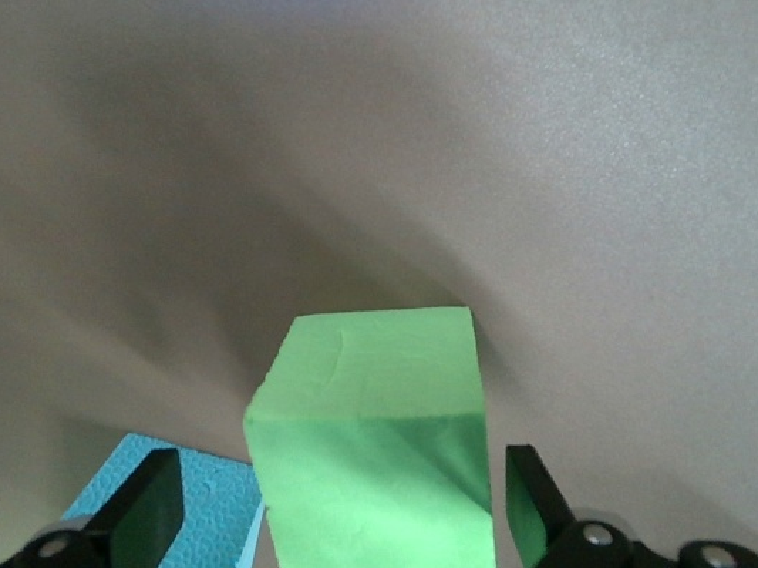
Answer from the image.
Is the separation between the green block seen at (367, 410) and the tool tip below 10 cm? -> yep
